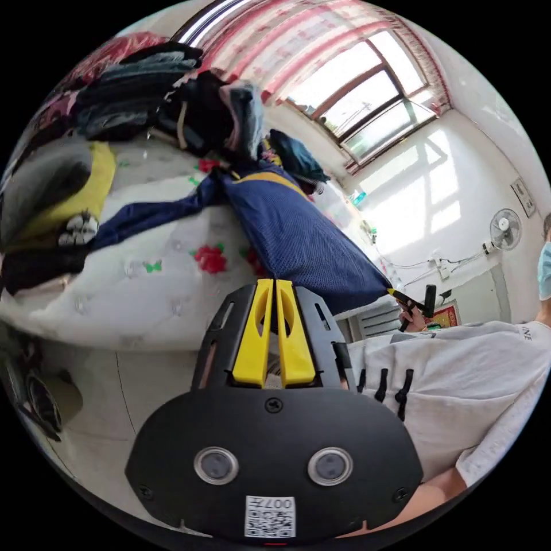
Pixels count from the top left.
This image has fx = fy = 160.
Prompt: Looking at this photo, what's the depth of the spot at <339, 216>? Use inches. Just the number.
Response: 48.4

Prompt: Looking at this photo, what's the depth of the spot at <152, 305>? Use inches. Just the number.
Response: 9.5

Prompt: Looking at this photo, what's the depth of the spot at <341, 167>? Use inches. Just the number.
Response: 80.7

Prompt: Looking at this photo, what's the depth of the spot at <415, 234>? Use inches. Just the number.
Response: 59.2

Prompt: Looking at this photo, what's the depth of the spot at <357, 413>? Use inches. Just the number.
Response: 1.6

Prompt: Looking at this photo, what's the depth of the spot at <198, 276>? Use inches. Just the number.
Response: 12.7

